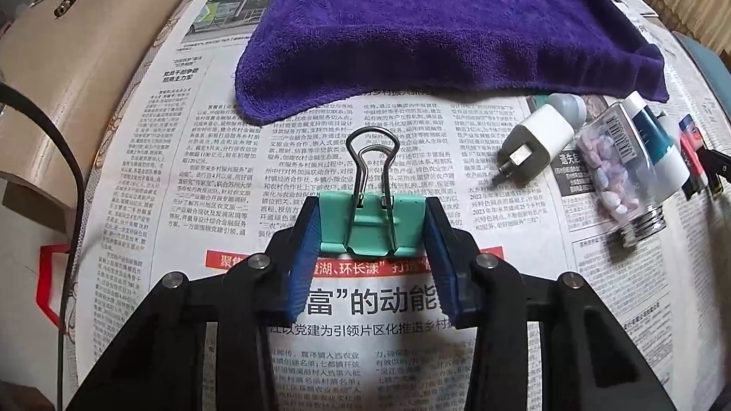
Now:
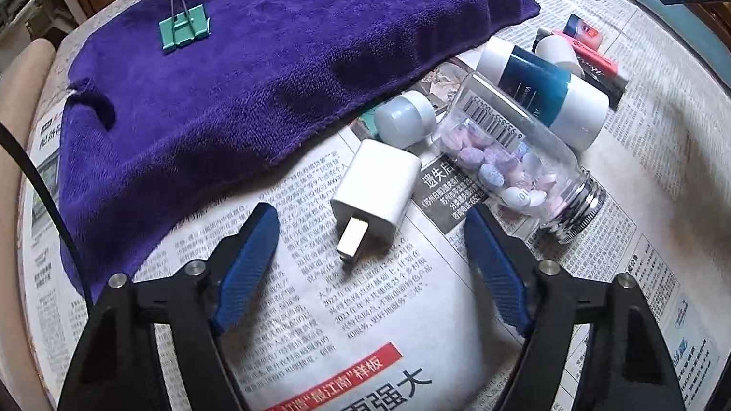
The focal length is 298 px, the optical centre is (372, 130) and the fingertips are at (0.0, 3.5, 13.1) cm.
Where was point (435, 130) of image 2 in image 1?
[580, 129]
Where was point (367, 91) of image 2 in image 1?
[547, 81]
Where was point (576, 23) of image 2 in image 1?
[688, 122]
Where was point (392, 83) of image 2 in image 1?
[563, 86]
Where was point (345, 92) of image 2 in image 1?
[536, 73]
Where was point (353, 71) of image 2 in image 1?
[548, 62]
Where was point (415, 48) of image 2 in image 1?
[585, 72]
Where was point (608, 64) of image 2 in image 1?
[697, 165]
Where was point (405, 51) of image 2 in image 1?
[580, 70]
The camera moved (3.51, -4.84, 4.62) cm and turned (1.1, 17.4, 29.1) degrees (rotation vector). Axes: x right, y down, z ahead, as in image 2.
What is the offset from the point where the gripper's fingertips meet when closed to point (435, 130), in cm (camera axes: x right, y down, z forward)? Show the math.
In image 1: (580, 129)
Lens distortion: too large to triangulate
Estimated depth: about 13.6 cm
Right of the camera = (x - centre x) * depth / focal length = (435 - 372) * 13.6 / 298 = 2.9 cm
Down from the camera = (y - centre y) * depth / focal length = (130 - 130) * 13.6 / 298 = 0.0 cm
Offset = (right, down, depth) - fingertips = (2.9, 0.0, 13.6) - (0.0, 3.5, 13.1) = (2.9, -3.5, 0.5) cm
Between the fingers? no
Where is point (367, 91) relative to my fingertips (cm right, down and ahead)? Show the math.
In image 1: (547, 81)
Lens distortion: too large to triangulate
Estimated depth: about 15.0 cm
Right of the camera = (x - centre x) * depth / focal length = (367 - 372) * 15.0 / 298 = -0.3 cm
Down from the camera = (y - centre y) * depth / focal length = (91 - 130) * 15.0 / 298 = -2.0 cm
Offset = (right, down, depth) - fingertips = (-0.3, -2.0, 15.0) - (0.0, 3.5, 13.1) = (-0.3, -5.5, 1.9) cm
Between the fingers? no
